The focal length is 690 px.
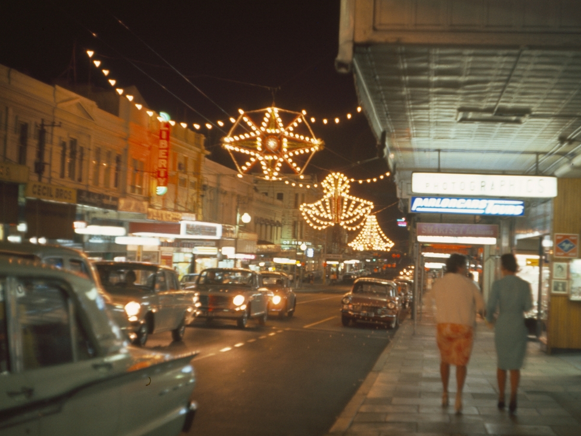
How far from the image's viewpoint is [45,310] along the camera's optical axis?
388 cm

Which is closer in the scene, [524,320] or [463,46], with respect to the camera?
[463,46]

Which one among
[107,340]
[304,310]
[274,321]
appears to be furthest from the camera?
[304,310]

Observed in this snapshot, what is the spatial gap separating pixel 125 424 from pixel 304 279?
72.9m

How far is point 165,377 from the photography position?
4720 millimetres

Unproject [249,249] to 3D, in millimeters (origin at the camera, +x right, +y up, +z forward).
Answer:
(-3244, -2499, 54949)

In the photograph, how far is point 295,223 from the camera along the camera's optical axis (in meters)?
76.6

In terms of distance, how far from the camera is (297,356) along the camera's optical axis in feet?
46.4

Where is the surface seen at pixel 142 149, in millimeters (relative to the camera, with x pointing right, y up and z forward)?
(-7460, 3447, 35167)

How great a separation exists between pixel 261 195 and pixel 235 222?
9820mm

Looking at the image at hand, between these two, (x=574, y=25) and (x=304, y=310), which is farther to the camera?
(x=304, y=310)

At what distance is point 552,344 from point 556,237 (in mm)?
2243

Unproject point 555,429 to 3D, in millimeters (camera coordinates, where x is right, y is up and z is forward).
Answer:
(2814, -2244, 7284)

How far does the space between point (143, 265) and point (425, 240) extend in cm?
839

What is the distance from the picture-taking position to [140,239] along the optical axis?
104 feet

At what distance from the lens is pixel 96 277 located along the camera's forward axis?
34.4ft

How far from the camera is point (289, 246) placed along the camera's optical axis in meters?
72.3

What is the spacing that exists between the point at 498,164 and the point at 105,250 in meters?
20.8

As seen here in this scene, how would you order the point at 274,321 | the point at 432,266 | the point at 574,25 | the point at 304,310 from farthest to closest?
the point at 432,266 → the point at 304,310 → the point at 274,321 → the point at 574,25

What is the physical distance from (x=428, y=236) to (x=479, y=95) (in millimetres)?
10378

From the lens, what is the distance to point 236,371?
38.0ft

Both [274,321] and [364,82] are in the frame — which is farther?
[274,321]

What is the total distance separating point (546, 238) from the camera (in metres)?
15.2
